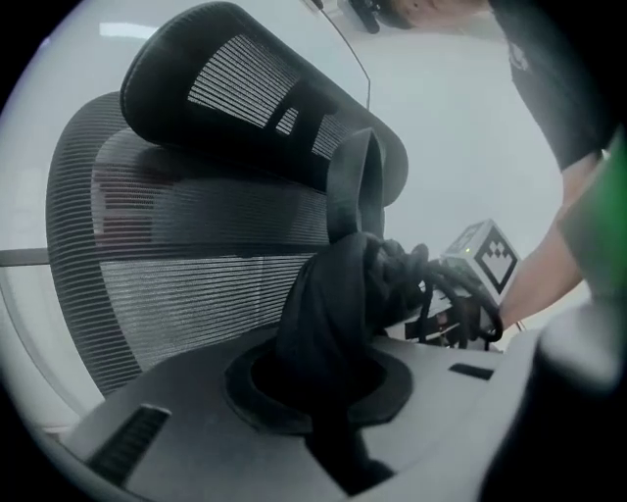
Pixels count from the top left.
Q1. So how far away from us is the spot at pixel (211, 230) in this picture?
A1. 135mm or so.

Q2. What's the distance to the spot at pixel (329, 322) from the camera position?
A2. Close to 71mm.

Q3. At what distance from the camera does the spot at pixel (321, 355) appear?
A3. The camera is 67mm from the spot at pixel (321, 355).

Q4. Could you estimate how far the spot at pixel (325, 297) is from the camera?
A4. About 76mm.

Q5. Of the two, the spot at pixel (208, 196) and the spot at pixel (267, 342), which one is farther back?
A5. The spot at pixel (208, 196) is further.

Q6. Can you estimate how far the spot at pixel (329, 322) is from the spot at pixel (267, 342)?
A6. That's roughly 39mm.

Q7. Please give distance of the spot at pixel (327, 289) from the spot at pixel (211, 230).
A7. Around 134mm.

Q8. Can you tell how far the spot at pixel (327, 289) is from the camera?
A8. I'd estimate 77mm.

